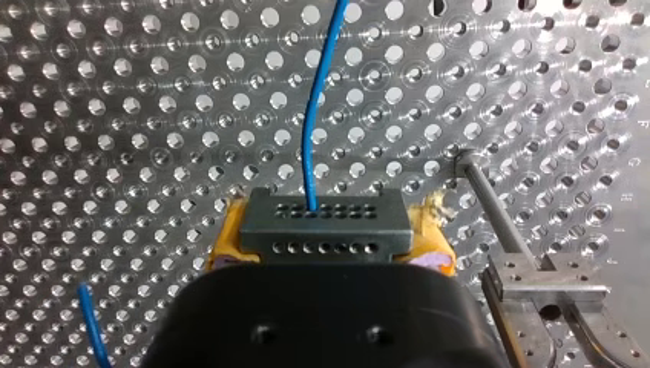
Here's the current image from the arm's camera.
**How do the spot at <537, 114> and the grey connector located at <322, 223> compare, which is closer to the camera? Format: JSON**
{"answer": "grey connector located at <322, 223>"}

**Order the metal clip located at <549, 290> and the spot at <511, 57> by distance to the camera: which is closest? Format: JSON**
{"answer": "metal clip located at <549, 290>"}

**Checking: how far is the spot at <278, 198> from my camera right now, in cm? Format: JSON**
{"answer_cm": 13.5}

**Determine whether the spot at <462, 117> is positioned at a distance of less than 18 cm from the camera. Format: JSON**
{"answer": false}

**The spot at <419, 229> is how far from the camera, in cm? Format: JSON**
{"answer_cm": 13.4}

